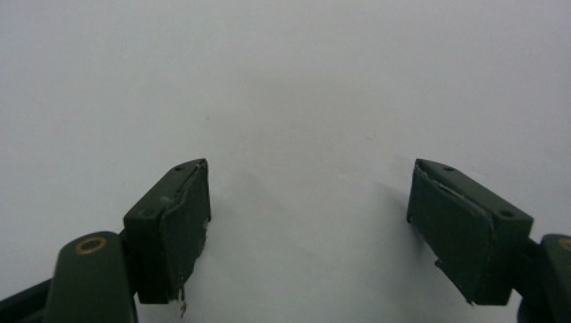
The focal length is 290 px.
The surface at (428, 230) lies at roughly 0.084 metres from the camera.
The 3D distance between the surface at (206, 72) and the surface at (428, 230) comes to 0.121 metres.
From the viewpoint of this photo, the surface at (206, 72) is 0.147 metres away.
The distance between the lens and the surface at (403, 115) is 0.137 metres.
